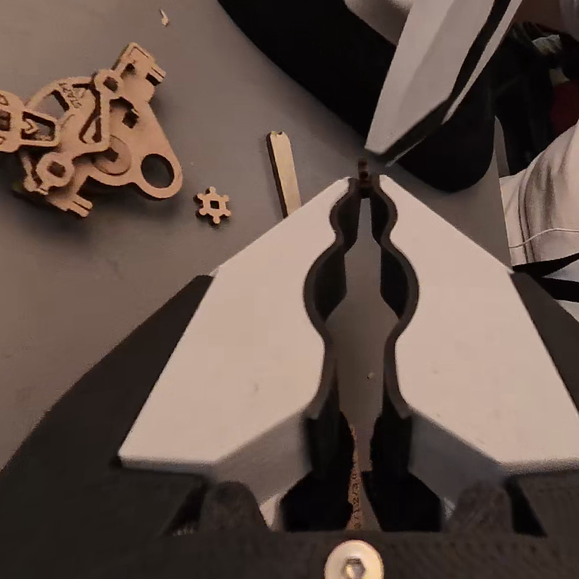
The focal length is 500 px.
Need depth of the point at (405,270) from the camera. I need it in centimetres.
About 9.6 cm.
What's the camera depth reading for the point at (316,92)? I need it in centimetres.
About 20.0 cm.
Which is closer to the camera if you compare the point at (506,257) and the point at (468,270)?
The point at (468,270).
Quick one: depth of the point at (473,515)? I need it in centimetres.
About 5.9 cm.
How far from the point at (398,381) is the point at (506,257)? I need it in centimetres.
About 23.0 cm.
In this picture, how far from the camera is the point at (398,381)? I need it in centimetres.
About 7.5 cm.
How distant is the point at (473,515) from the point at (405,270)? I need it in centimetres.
About 4.8 cm.
